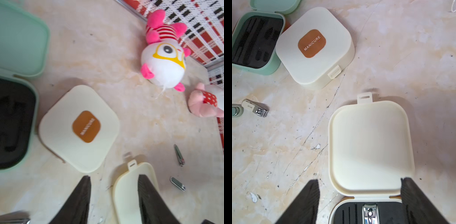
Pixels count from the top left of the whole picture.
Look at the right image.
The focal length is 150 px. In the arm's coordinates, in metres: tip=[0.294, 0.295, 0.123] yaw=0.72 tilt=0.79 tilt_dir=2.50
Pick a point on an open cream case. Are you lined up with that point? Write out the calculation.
Open cream case: pixel (371, 146)
Going straight down, the gripper lands at: (375, 174)
Gap right in the image ~ -0.003 m
Gap up in the image ~ 0.035 m
Image right, in the arm's axes = (cos(yaw), sin(yaw)) = (cos(0.72), sin(0.72)) = (0.752, 0.659)
Image up, in the arm's axes = (-sin(yaw), cos(yaw)) = (-0.659, 0.752)
Move = gap right * image right + gap up * image up = -0.003 * (0.752, 0.659) + 0.035 * (-0.659, 0.752) = (-0.025, 0.024) m
Goal = tip + move = (0.294, 0.295) + (-0.025, 0.024) = (0.269, 0.319) m
Distance to move = sqrt((-0.025)**2 + 0.024**2) = 0.035 m
Lined up (within 0.02 m)? 0.035 >= 0.02, so no
